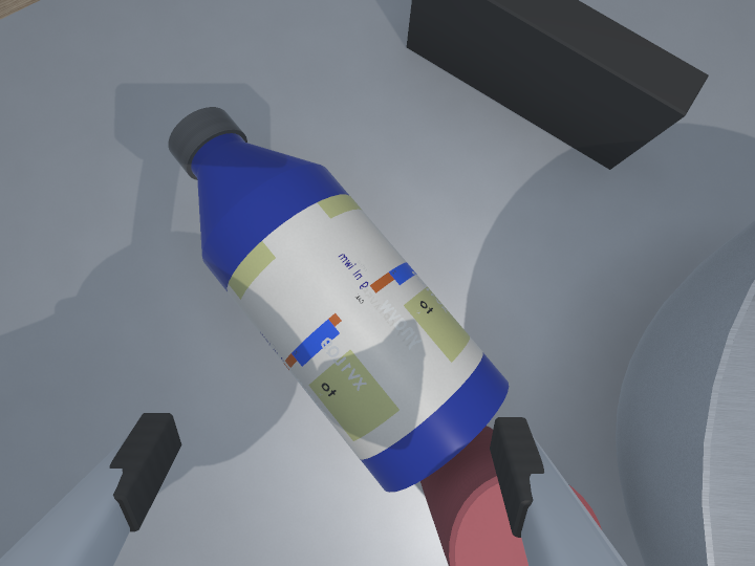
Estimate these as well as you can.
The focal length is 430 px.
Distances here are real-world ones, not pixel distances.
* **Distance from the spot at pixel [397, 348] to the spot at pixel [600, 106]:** 142 mm
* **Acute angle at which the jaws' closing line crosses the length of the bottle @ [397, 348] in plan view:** 50 degrees
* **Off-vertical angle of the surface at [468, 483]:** 0 degrees
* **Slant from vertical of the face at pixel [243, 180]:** 59 degrees
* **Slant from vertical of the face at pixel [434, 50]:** 0 degrees
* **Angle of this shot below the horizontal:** 82 degrees
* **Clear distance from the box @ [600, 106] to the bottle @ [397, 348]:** 90 mm
